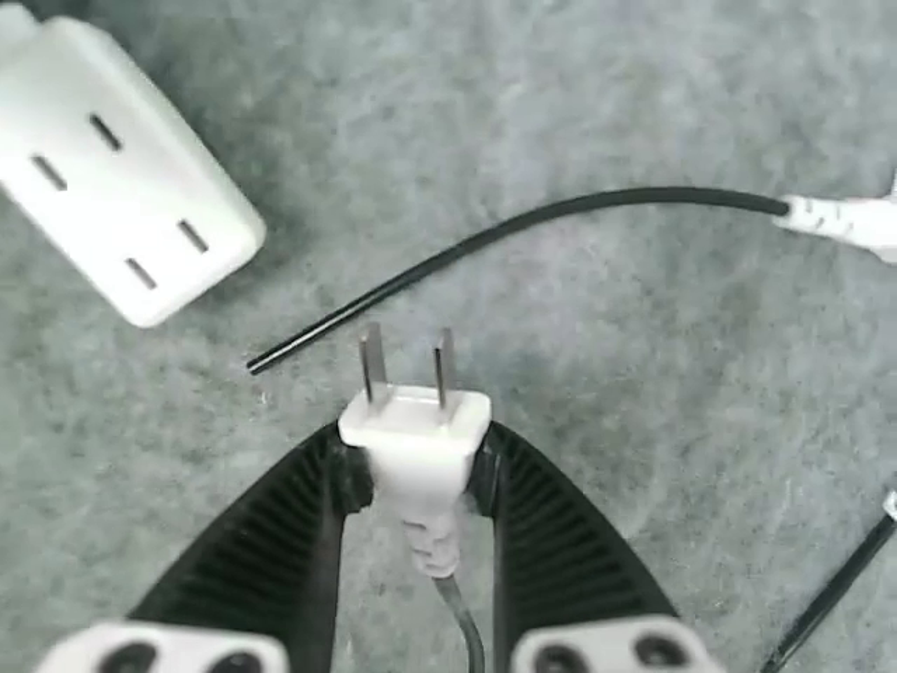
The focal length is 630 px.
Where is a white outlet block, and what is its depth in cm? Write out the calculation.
Location: (119, 168)
Opposite edges: (30, 219), (164, 97)
Span in the image = √((164 - 30)² + (219 - 97)²) = 181 px
Physical span ≈ 3.2 cm
Depth = focal length × physical span / span in the image = 630 × 3.2 / 181 = 11.1 cm
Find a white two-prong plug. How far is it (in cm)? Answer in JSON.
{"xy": [416, 428], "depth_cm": 11.6}
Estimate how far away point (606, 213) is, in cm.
15.0
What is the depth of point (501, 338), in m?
0.16
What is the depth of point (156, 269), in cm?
11.6
